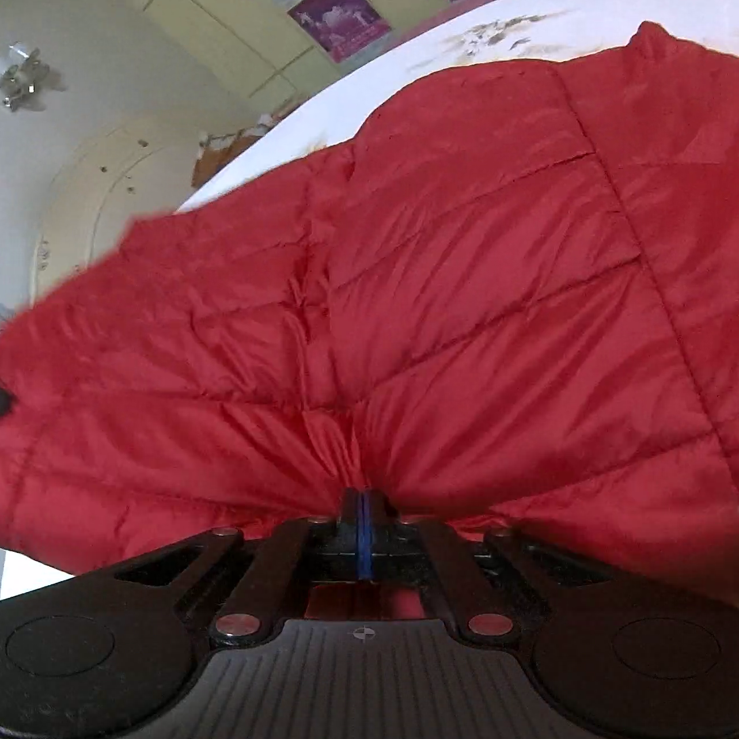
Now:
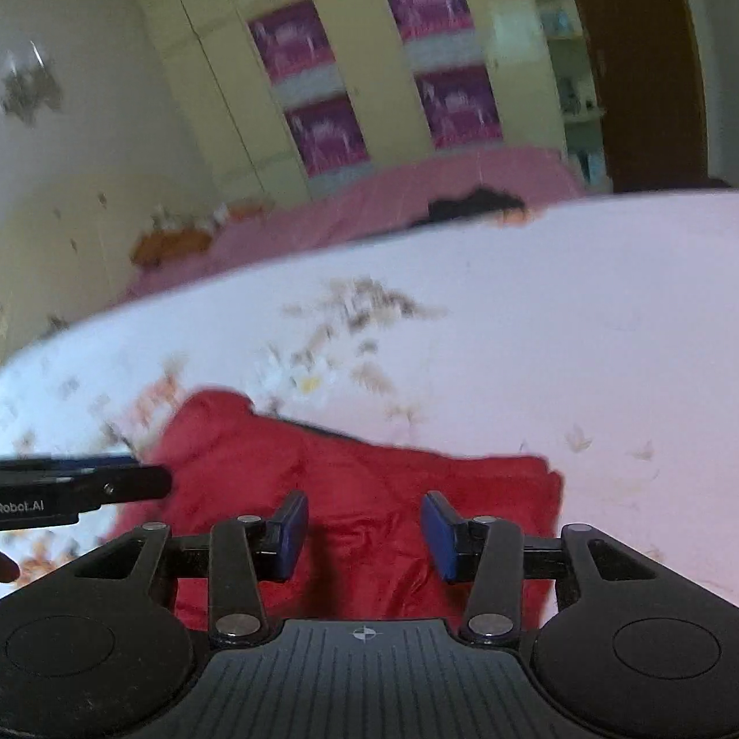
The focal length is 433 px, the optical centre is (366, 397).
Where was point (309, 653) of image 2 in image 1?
on the gripper
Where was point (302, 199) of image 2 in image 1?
hidden
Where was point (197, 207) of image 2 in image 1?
[237, 123]
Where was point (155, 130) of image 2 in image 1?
[166, 72]
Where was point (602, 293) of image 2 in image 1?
out of view
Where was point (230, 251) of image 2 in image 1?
hidden
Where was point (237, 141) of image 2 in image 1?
[251, 54]
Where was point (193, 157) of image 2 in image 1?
[214, 83]
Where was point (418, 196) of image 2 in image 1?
hidden
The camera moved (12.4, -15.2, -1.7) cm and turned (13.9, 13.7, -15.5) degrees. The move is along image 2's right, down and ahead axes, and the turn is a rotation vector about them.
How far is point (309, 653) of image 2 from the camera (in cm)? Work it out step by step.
In image 1: it moves with the camera, so can't triangulate
Depth by eye ~ 5.5 cm
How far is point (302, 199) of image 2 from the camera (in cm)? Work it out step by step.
In image 1: hidden, so can't triangulate
Depth by eye ~ 237.4 cm
